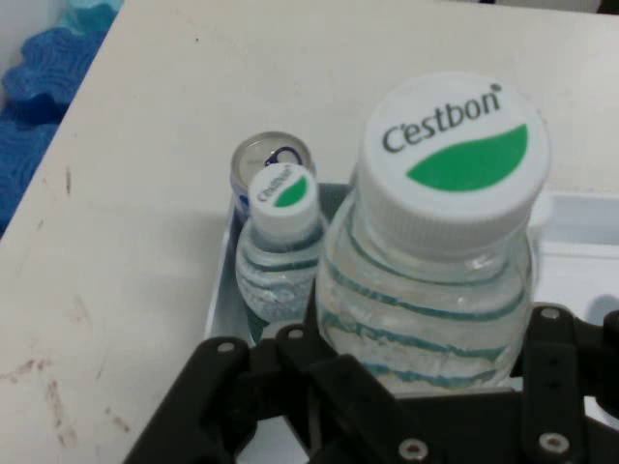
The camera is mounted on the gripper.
Input: Before the grasp: does the ribbed white plastic cap seen at <284, 208> fit within a 60 mm grip aperture?
Output: yes
Input: Compute the depth of the ribbed white plastic cap seen at <284, 208> in camera coordinates.
Output: It's 266 mm away.
